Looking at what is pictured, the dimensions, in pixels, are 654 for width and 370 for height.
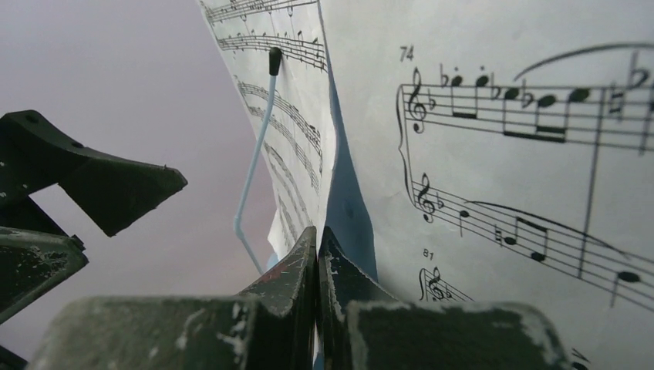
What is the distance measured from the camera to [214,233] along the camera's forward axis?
0.719 metres

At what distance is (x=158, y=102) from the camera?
586 mm

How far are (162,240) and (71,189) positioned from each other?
19.80 inches

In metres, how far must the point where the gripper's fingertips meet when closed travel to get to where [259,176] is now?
0.577

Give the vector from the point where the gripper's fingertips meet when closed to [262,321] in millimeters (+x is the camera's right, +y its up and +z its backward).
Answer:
(-3, 7, 115)

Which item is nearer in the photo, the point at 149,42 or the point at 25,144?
the point at 25,144

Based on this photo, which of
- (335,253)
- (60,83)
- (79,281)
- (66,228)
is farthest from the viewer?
(79,281)

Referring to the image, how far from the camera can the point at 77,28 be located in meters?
0.503

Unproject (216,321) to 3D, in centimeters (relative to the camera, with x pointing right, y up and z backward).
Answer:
(-1.1, -1.3, -3.2)

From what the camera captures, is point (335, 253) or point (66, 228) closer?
point (335, 253)

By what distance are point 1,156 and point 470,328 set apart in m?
0.275

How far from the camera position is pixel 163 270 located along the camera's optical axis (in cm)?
71.0

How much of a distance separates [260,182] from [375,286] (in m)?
0.650

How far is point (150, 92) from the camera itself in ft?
1.887

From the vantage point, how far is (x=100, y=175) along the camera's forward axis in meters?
0.216

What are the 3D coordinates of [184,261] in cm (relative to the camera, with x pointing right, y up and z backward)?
(-30.9, -16.1, -71.9)

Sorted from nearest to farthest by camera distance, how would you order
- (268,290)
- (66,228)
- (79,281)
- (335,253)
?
(268,290) → (335,253) → (66,228) → (79,281)

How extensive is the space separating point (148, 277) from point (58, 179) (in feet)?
1.834

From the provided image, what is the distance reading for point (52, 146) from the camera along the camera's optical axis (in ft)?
0.693

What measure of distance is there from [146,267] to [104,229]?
531 mm

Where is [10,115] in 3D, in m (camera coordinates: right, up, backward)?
(-0.201, 0.046, -0.209)

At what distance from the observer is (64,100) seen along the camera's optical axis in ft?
1.751

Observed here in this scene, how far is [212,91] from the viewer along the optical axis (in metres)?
0.610

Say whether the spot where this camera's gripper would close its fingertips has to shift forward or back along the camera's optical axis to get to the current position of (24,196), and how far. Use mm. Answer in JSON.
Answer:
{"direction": "forward", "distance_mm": 56}

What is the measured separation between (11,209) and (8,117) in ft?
0.192

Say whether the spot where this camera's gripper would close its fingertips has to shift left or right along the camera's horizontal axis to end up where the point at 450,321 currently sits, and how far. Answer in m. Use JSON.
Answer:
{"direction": "right", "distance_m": 0.016}

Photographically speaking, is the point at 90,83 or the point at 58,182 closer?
the point at 58,182
